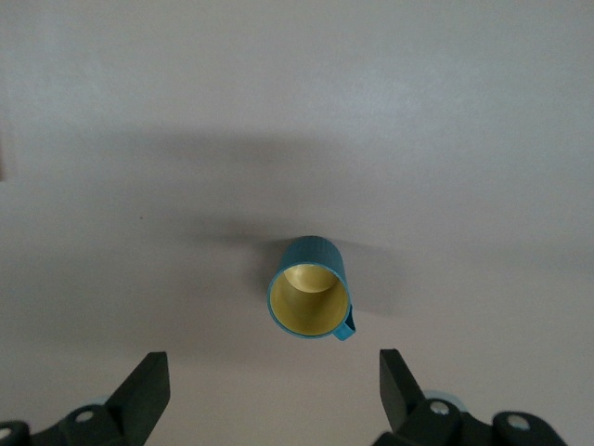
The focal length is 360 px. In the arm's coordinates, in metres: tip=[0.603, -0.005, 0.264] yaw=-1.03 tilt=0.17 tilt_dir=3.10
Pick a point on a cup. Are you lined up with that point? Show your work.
Cup: at (310, 306)
Where the gripper would land: (309, 215)
Error right in the image ≈ 0.002 m
Error up in the image ≈ -0.102 m
Image right, in the arm's axes = (cos(yaw), sin(yaw)) = (cos(-1.03), sin(-1.03)) = (0.515, -0.857)
Image up, in the arm's axes = (-sin(yaw), cos(yaw)) = (0.857, 0.515)
Move = error right × image right + error up × image up = 0.002 × (0.515, -0.857) + (-0.102) × (0.857, 0.515) = (-0.086, -0.054) m
Goal = tip + move = (0.603, -0.005) + (-0.086, -0.054) = (0.517, -0.059) m
Distance to move = √((-0.086)² + (-0.054)²) = 0.102 m
Lined up (within 0.02 m)? 0.102 ≥ 0.02, so no
